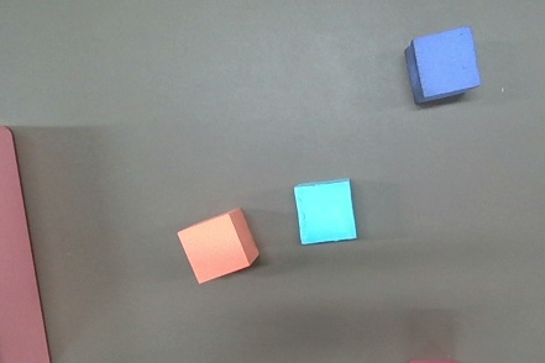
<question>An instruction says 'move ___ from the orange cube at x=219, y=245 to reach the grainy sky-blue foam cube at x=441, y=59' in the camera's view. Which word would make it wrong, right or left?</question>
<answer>Left.</answer>
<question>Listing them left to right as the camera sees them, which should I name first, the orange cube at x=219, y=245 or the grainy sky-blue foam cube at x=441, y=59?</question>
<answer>The orange cube.</answer>
